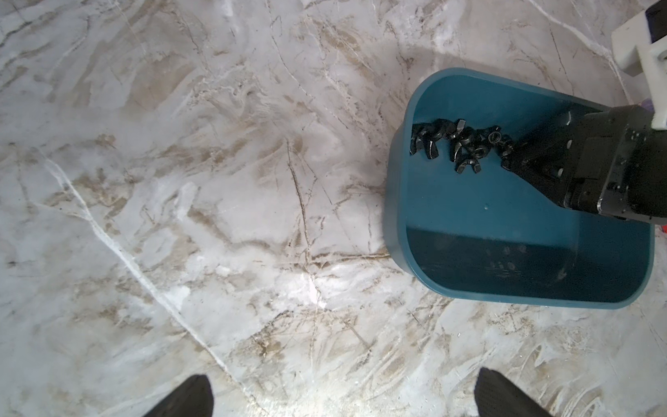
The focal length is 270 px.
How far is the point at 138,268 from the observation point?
0.715 ft

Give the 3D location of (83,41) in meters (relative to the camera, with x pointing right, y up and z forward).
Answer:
(-0.195, 0.121, 0.234)

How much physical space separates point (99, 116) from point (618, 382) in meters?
0.560

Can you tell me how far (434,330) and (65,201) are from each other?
321mm

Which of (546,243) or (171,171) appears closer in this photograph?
(171,171)

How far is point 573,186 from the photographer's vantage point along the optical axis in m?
0.198

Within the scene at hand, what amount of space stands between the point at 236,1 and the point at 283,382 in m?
0.312

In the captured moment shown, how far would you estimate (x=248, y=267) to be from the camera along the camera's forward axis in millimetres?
231

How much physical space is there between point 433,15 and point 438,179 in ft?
0.526

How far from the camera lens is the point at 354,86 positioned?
0.881 ft

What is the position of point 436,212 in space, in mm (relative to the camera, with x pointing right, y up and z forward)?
(101, -4, 264)

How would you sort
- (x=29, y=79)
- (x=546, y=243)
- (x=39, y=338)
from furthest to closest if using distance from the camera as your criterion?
1. (x=546, y=243)
2. (x=29, y=79)
3. (x=39, y=338)

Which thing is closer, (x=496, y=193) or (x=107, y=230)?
(x=107, y=230)

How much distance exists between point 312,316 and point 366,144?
15.5cm

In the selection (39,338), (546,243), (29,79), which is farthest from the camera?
(546,243)

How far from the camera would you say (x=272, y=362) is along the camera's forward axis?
0.736 ft

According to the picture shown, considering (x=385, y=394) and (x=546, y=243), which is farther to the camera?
(x=546, y=243)

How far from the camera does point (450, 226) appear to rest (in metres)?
0.265

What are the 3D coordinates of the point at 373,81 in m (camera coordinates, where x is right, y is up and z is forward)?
(0.040, 0.113, 0.273)

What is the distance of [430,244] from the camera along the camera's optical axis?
25.8 cm

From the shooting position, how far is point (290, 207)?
244mm

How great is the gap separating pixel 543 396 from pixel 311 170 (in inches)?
12.55

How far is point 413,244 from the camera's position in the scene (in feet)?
0.835
